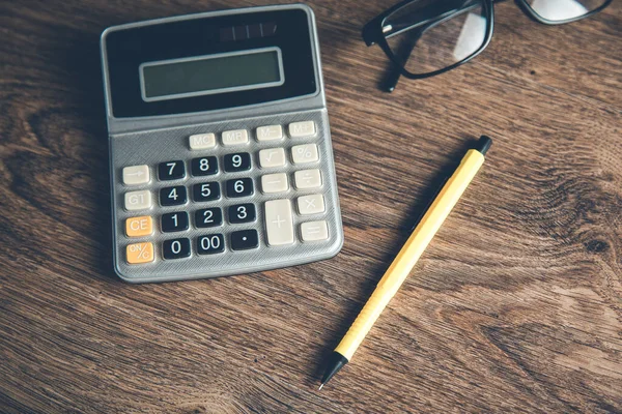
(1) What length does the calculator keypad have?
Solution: About 9.6cm
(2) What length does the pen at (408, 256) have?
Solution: About 14.2cm
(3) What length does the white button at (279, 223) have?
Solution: About 2.1cm
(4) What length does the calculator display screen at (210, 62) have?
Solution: About 10.2cm
